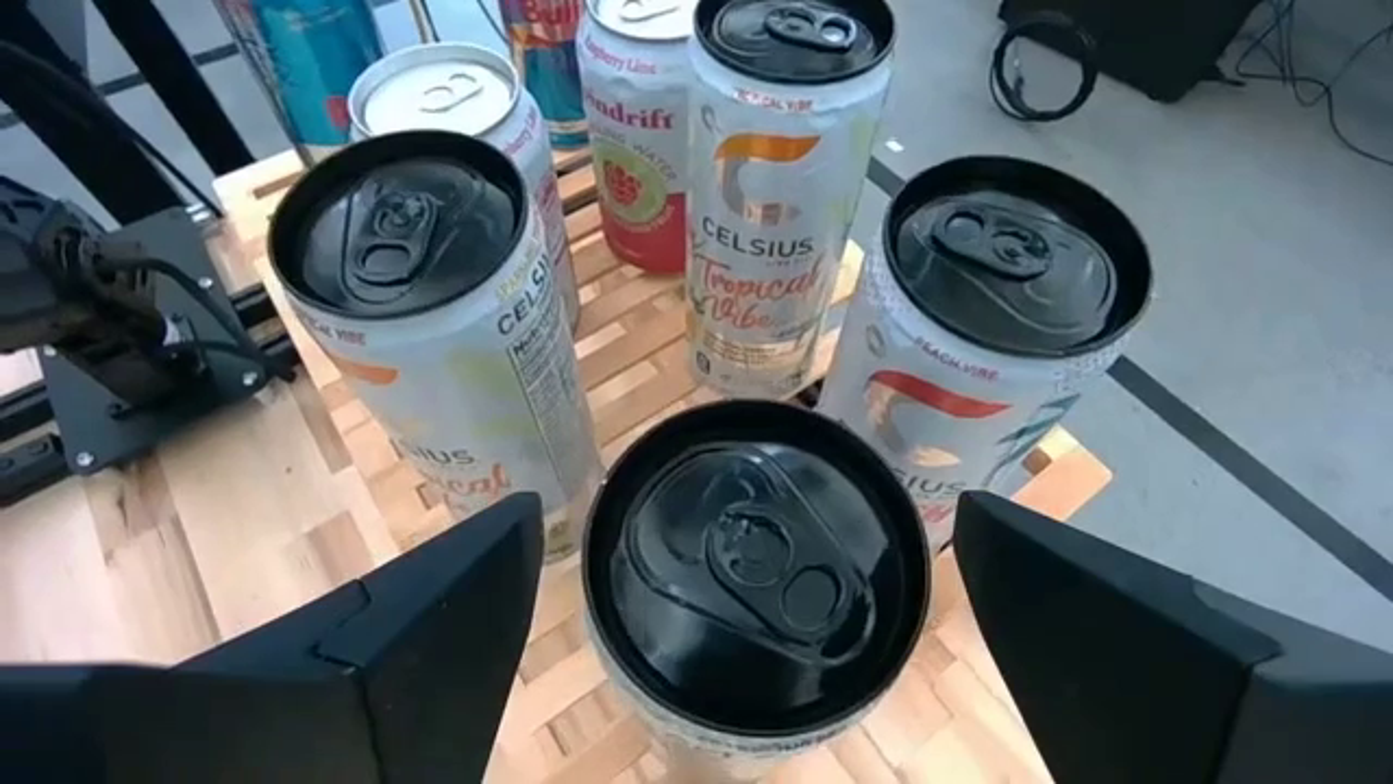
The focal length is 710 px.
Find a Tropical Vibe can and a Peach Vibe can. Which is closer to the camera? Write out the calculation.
Tropical Vibe can: at (784, 184), depth ~ 19.8 cm
Peach Vibe can: at (991, 351), depth ~ 13.4 cm
Compare the depths: 13.4 < 19.8
Answer: Peach Vibe can
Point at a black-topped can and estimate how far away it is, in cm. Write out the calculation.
Location: (752, 554)
Edges: (670, 417), (834, 734)
Size in pixels = sqrt((834 - 670)**2 + (734 - 417)**2) = 357 px
Physical size ~ 5.3 cm
Distance = focal length * physical size / size in pixels = 710 * 5.3 / 357 = 10.5 cm
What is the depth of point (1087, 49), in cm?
179.9
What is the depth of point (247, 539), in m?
0.45
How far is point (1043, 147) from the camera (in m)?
1.95
